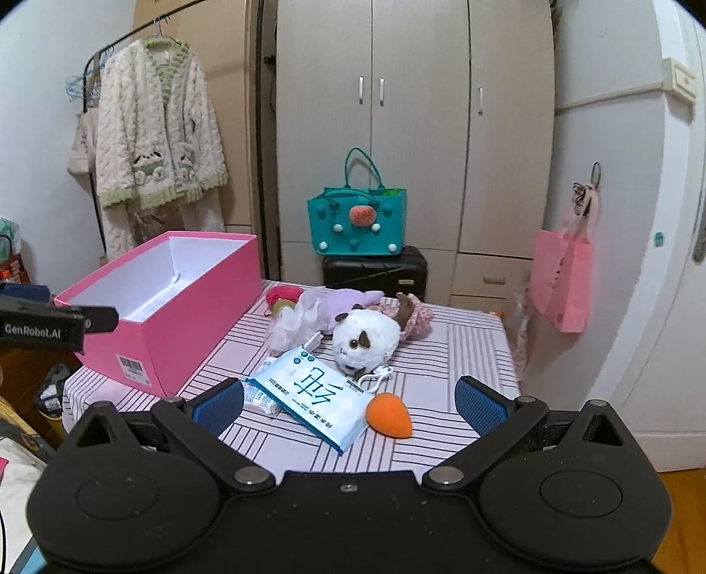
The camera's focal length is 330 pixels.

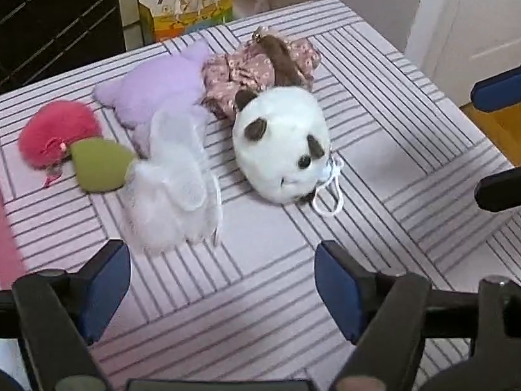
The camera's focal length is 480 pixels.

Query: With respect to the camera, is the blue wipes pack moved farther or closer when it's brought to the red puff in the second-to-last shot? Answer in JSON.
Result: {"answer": "farther"}
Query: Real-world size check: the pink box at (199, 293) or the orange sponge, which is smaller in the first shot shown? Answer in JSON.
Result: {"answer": "orange sponge"}
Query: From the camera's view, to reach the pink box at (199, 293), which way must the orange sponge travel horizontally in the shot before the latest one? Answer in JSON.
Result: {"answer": "left"}
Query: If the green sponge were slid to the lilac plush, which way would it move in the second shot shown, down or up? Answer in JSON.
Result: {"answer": "up"}
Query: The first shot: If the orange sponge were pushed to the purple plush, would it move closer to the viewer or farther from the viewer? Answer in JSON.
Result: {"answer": "farther"}
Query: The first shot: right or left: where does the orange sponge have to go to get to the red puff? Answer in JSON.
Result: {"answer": "left"}
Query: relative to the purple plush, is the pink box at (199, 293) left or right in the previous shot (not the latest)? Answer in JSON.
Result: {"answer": "left"}
